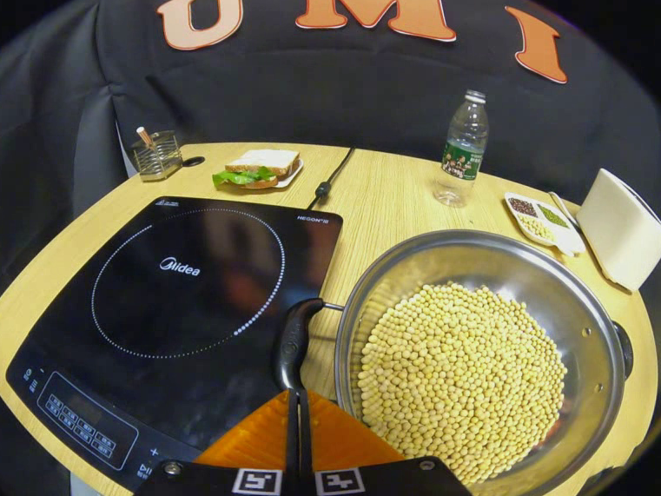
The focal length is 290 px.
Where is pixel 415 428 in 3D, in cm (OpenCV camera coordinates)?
(6.8, 14.5, 15.6)

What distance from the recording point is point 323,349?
0.218 metres

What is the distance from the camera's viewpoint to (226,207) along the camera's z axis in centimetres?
29.7

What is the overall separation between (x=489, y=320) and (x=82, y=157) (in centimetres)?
97.1

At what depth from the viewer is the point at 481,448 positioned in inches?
5.31

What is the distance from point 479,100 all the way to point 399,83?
265 millimetres

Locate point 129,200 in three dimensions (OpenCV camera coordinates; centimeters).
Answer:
(-36.2, -11.2, 40.9)

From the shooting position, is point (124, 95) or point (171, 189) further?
point (124, 95)

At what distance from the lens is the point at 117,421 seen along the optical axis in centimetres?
10.7

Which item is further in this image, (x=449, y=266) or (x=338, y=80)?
(x=338, y=80)

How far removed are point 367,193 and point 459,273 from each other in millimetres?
223

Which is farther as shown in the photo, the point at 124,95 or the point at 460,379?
the point at 124,95

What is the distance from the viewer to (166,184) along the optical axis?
448 mm

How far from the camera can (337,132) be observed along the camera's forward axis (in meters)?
0.622

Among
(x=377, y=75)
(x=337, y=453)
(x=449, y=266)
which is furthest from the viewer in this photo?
(x=377, y=75)

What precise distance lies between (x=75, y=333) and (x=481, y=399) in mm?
352

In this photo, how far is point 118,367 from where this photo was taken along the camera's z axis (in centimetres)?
14.0

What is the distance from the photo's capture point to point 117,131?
0.606 m

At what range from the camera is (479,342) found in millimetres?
215

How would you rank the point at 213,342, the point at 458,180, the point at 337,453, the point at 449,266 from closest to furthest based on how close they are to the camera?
the point at 337,453
the point at 213,342
the point at 449,266
the point at 458,180

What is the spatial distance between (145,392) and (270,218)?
0.215 metres

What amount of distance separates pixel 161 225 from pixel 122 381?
199 millimetres

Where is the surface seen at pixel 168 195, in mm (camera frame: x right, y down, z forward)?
(-274, -112, 416)
